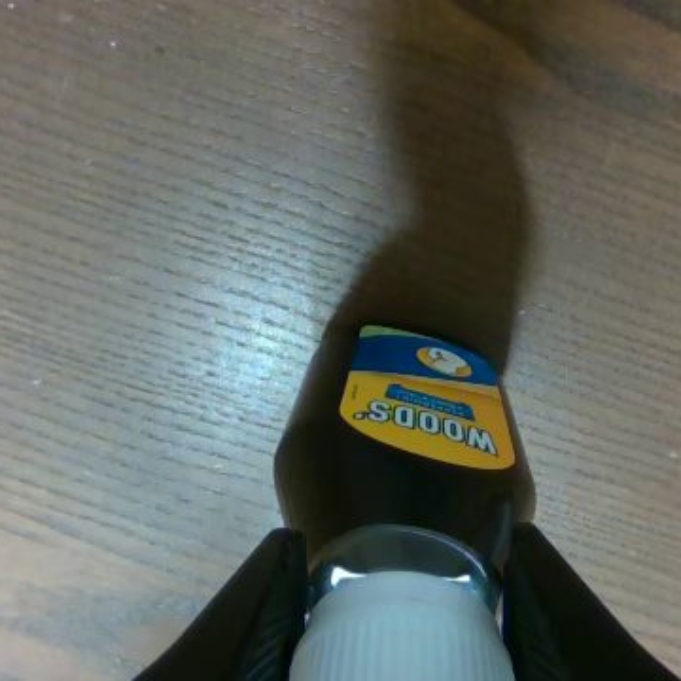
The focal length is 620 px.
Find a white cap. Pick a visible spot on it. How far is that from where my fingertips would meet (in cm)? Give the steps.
Where the fingertips would meet: at (381, 559), depth ≈ 9.5 cm
White cap: at (401, 627), depth ≈ 7.4 cm
Forward = object depth - fingertip depth = 7.4 - 9.5 = -2.1 cm
Right of the fingertips ≈ 0.3 cm
Down from the fingertips ≈ 0.1 cm
Straight-line distance = √(forward² + right² + down²) = √((-2.1)² + 0.3² + 0.1²) = 2.1 cm
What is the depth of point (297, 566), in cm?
8.9
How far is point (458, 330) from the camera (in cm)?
16.8
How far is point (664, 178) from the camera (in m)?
0.15
